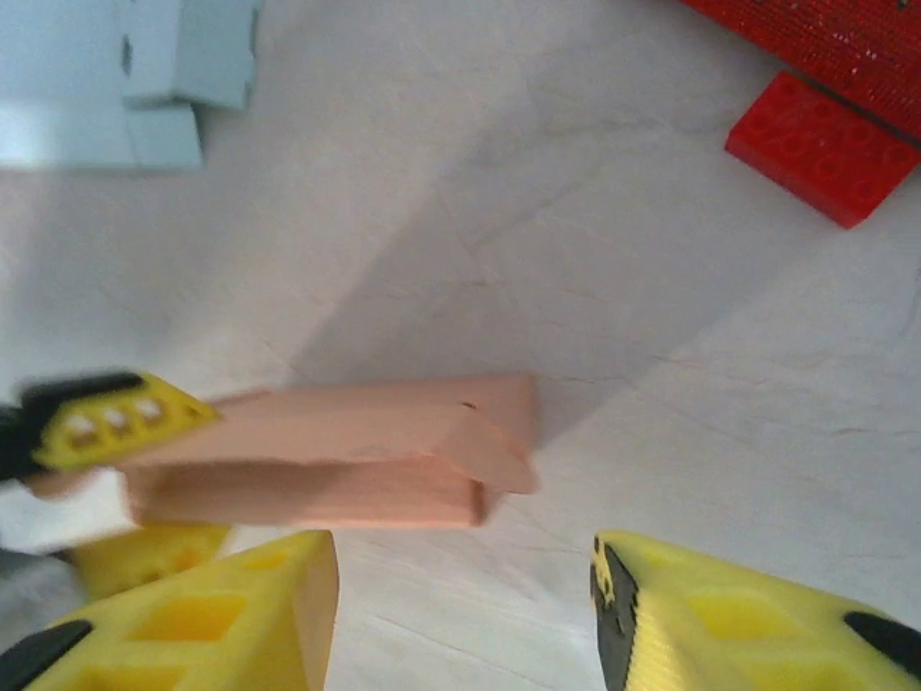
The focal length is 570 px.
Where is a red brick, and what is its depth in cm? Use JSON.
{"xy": [818, 147], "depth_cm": 22.4}
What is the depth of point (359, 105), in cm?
31.4
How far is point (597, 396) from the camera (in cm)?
27.0
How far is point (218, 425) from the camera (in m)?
0.201
